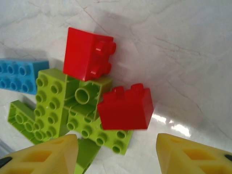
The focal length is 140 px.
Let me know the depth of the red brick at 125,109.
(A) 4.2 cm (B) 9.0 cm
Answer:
(B)
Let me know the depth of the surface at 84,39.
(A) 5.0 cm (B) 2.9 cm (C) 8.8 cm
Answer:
(C)
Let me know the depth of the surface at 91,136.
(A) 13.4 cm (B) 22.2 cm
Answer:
(A)
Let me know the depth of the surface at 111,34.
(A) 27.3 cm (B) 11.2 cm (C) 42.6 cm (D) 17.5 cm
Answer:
(B)
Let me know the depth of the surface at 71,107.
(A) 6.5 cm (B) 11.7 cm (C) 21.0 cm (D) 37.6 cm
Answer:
(B)
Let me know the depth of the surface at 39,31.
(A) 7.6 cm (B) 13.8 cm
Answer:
(B)
